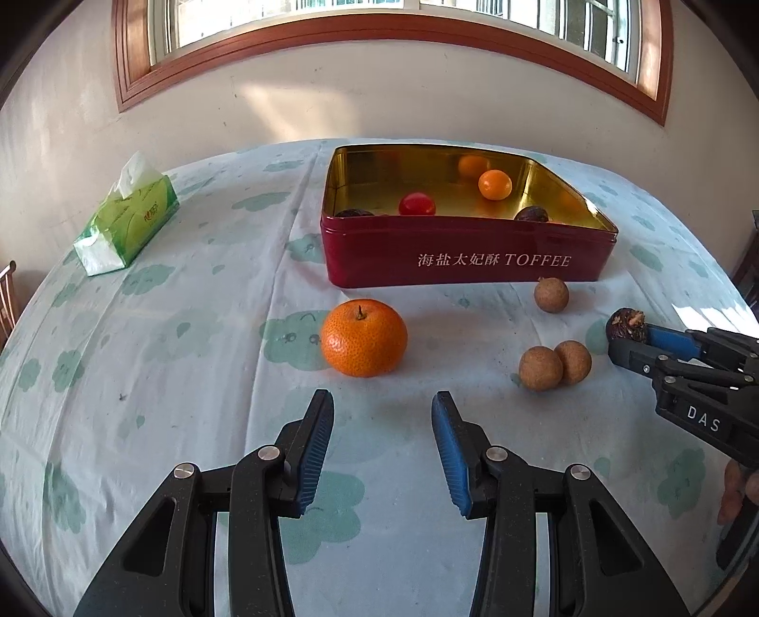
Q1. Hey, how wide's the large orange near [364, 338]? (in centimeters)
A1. Approx. 4.2 cm

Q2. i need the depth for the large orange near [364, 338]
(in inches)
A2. Approx. 5.1 in

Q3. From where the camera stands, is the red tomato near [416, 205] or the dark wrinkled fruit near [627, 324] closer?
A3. The dark wrinkled fruit

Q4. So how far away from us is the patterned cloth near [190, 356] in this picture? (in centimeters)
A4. Approx. 15.4 cm

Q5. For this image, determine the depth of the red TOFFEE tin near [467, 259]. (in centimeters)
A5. Approx. 18.1 cm

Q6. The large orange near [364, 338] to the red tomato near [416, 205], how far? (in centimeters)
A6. Approx. 14.8 cm

